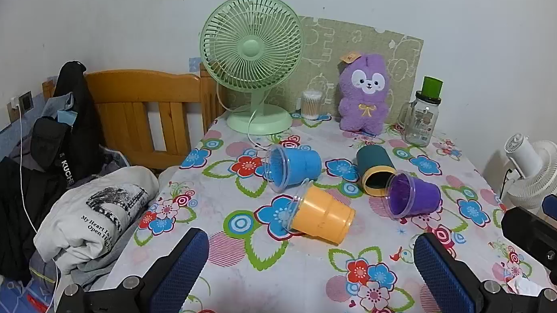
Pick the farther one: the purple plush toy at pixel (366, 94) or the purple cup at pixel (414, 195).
The purple plush toy.
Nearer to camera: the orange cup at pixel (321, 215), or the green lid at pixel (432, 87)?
The orange cup.
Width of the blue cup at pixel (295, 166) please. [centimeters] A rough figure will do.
7 cm.
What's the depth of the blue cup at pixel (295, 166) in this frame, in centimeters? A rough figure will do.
40 cm.
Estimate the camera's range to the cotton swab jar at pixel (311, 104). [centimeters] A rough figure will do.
68 cm.
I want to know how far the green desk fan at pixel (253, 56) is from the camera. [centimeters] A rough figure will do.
45 cm.
